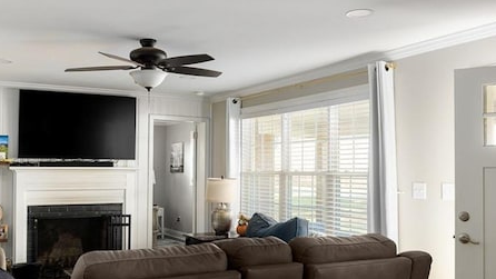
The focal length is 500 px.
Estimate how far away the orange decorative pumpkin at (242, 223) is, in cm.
601.4
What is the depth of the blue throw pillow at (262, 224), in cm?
542.4
